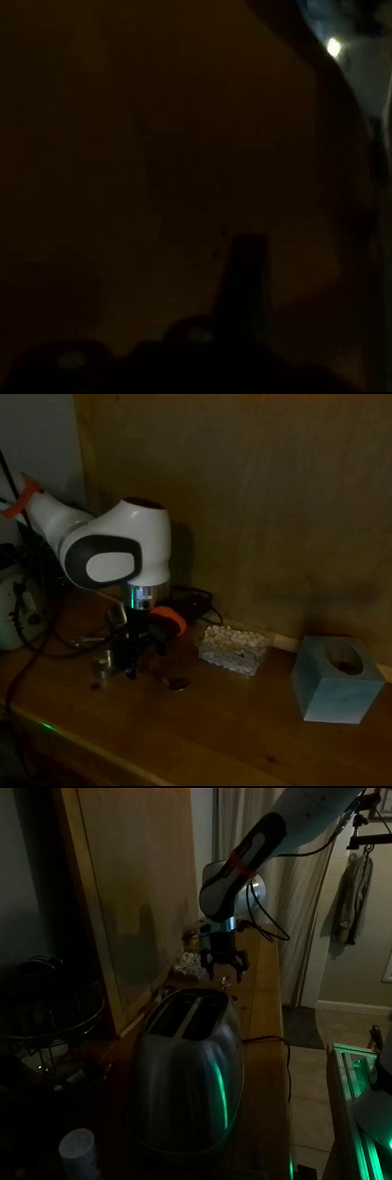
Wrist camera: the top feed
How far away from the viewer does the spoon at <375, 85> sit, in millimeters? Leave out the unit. 166
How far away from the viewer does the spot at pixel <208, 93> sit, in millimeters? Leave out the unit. 183
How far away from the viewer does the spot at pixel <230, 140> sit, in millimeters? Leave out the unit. 187
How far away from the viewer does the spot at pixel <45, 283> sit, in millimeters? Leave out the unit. 203
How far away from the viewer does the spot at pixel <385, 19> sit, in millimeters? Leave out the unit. 155
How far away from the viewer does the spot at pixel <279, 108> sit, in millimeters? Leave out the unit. 183
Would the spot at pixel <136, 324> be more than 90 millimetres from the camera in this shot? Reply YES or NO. YES.
